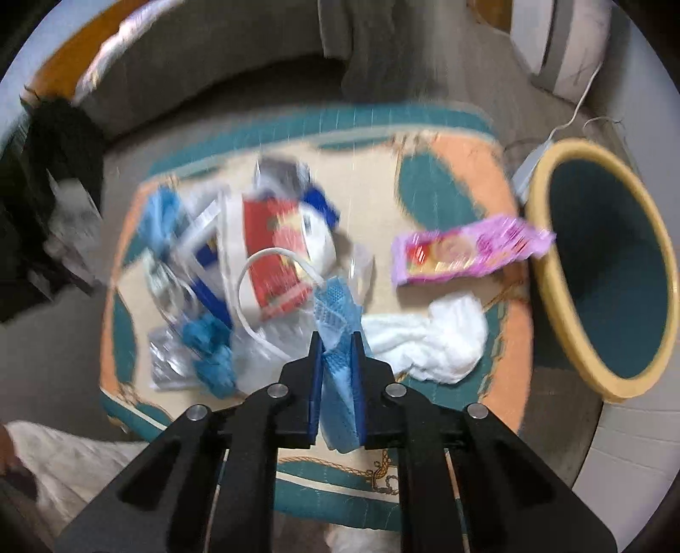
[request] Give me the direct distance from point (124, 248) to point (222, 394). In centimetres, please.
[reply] roughly 29.5 cm
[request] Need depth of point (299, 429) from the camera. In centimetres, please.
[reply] roughly 6.3 cm
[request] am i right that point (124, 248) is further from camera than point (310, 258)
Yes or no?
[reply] yes
